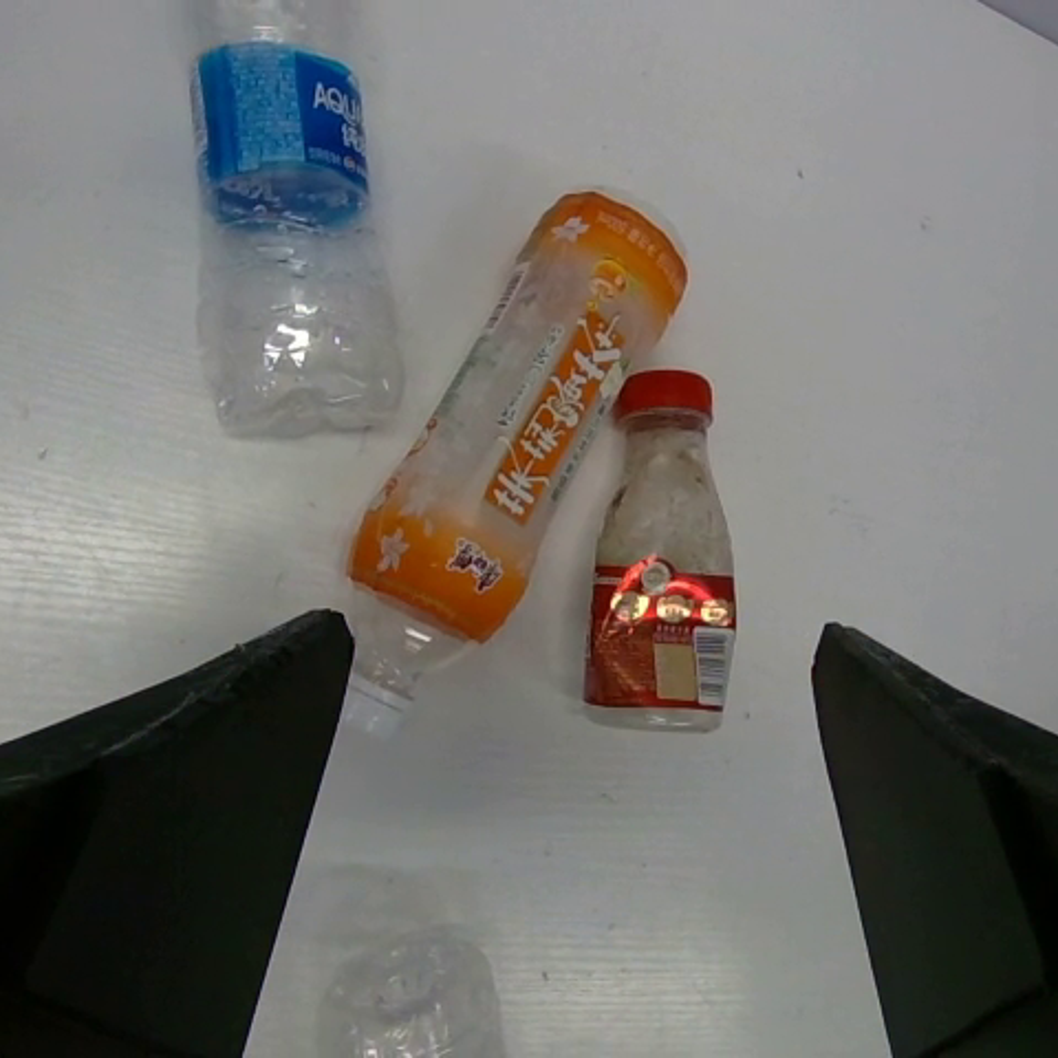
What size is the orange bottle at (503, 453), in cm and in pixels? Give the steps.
Actual size: about 21.0 cm
Edge pixels: (348, 715), (646, 213)
Size in pixels = sqrt((646 - 348)^2 + (715 - 213)^2) = 584 px
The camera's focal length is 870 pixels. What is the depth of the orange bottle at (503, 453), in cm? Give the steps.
Depth = focal length * actual size / size in pixels = 870 * 21.0 / 584 = 31.3 cm
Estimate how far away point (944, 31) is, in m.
0.47
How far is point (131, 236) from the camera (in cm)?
30.8
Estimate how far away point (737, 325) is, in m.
0.41
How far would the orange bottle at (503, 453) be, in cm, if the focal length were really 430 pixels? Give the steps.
Depth = focal length * actual size / size in pixels = 430 * 21.0 / 584 = 15.5 cm
